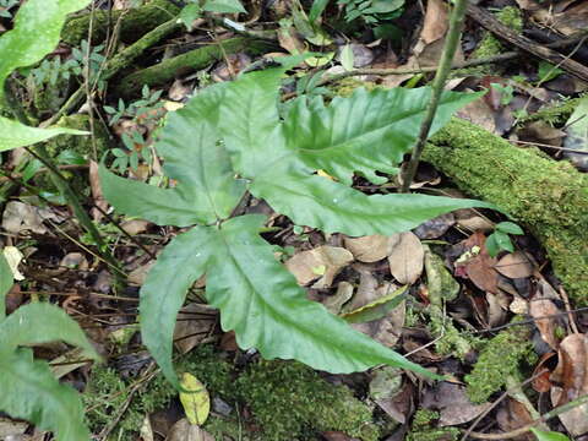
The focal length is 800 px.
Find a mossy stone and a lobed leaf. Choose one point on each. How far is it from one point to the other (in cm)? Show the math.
Mossy stone: pixel (500, 363), depth ~ 94.0 cm
Lobed leaf: pixel (348, 203), depth ~ 78.1 cm
Difference in the image plane ~ 26.3 cm
Depth difference = 94.0 - 78.1 = 15.9 cm
Total distance = sqrt(difference in the image plane**2 + depth difference**2) = sqrt(26.3**2 + 15.9**2) = 30.7 cm
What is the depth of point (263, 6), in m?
1.407
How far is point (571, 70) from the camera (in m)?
1.115
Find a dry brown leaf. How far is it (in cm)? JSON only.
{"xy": [452, 403], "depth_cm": 94.0}
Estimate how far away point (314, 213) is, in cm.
78.8
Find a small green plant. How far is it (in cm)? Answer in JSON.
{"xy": [292, 186], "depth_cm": 81.3}
